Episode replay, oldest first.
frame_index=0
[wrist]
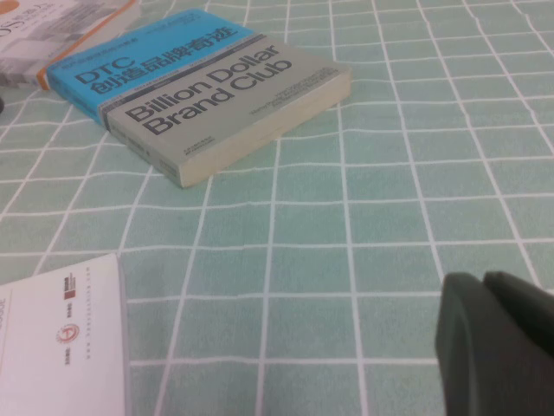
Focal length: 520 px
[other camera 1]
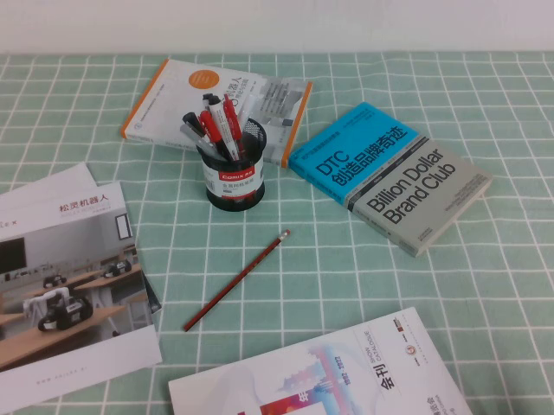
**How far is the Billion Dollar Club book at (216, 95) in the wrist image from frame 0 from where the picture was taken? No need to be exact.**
42cm

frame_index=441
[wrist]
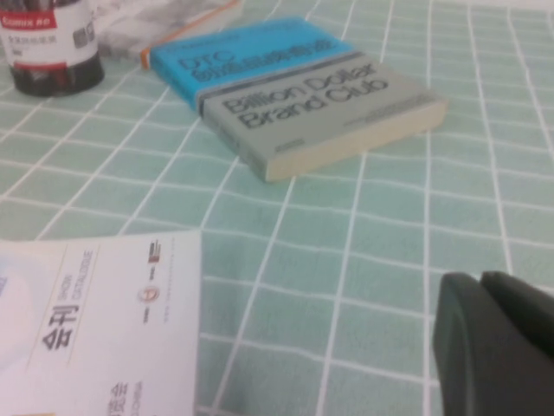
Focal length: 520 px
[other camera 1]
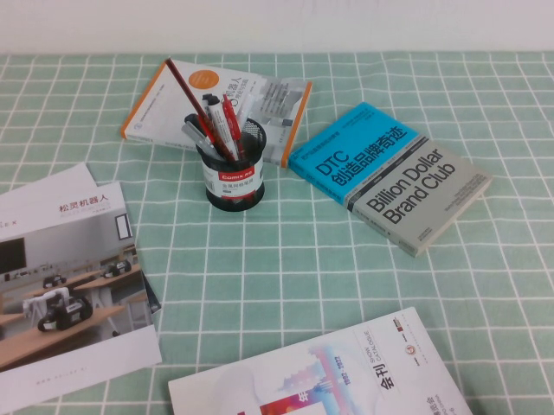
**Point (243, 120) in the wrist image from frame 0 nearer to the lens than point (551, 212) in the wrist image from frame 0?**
No

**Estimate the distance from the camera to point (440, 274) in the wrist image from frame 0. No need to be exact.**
29cm

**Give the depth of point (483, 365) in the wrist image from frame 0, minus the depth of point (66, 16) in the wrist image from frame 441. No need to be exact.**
-40cm

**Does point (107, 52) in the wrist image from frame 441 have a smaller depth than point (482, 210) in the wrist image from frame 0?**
No

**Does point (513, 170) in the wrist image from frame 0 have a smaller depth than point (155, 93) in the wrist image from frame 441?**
Yes

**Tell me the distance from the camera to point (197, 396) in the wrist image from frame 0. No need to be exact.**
25cm

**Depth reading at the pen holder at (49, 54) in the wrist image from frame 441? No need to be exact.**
46cm

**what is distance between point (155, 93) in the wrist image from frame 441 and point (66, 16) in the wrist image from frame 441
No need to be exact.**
10cm

